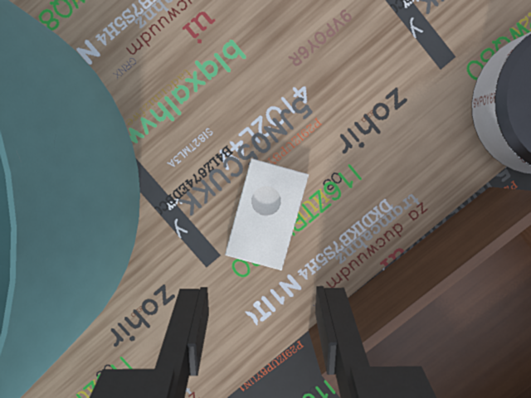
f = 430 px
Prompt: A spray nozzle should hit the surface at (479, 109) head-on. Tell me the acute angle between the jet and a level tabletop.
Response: 0°

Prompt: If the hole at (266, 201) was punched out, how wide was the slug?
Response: 1.8 cm

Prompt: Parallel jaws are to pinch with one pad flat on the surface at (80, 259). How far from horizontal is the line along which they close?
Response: 1°

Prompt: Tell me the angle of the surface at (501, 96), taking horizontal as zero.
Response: 45°

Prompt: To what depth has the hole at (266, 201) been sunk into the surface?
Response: 0.4 cm

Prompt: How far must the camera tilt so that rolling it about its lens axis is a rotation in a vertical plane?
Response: 85°

